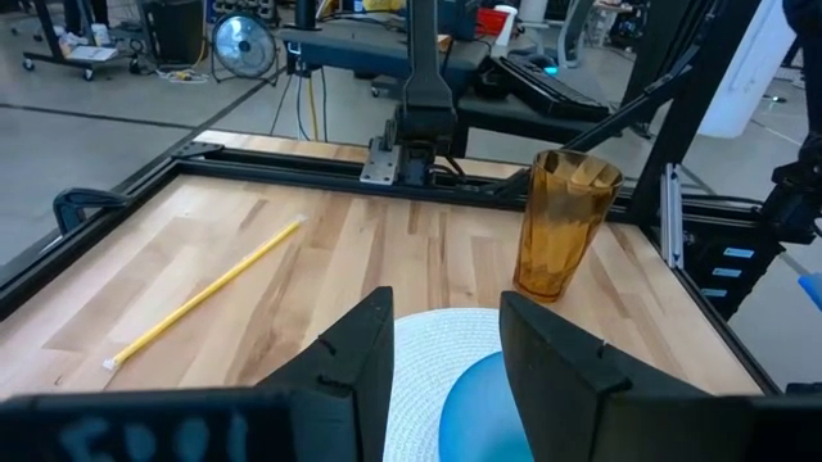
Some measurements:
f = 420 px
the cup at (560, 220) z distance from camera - 42.3 cm
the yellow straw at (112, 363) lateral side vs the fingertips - left
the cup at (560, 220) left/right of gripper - right
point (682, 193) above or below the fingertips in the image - above
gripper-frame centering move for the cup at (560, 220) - right by 13.7 cm and down by 7.5 cm
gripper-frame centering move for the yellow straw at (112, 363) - left by 26.9 cm and down by 16.8 cm
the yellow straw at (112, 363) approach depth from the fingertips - 19.5 cm
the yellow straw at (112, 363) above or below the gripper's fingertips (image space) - below
